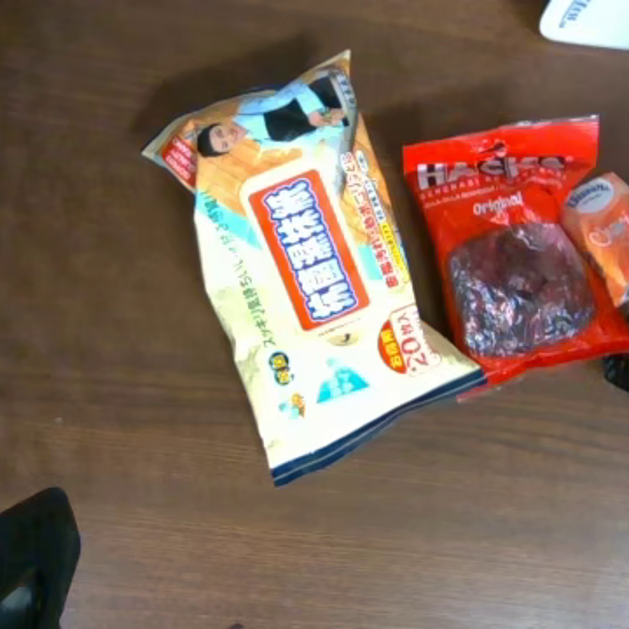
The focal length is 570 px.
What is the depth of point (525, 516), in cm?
35.9
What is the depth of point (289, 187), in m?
0.318
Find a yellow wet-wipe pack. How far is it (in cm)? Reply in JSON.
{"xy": [345, 360], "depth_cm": 32.9}
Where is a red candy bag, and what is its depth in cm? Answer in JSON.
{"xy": [535, 315], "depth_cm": 32.6}
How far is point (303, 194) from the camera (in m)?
0.319
